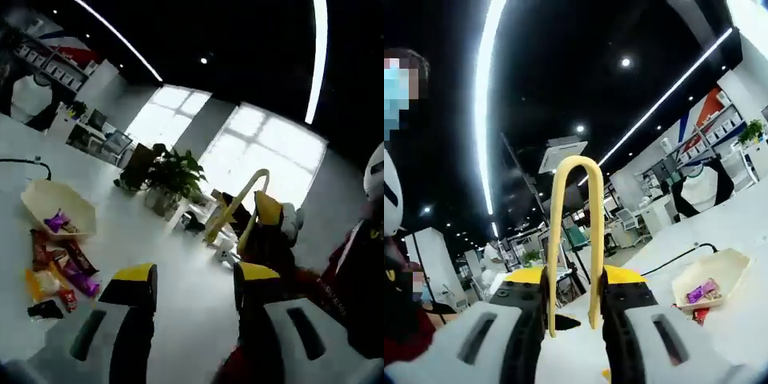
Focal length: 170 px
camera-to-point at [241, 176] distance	2.4 m.
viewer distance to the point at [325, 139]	1.9 m.
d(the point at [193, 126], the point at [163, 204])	2.4 m.
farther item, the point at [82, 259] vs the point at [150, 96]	The point at [150, 96].
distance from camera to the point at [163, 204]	0.9 m.
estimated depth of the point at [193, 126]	2.9 m.
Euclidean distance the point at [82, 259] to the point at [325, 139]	3.0 m.
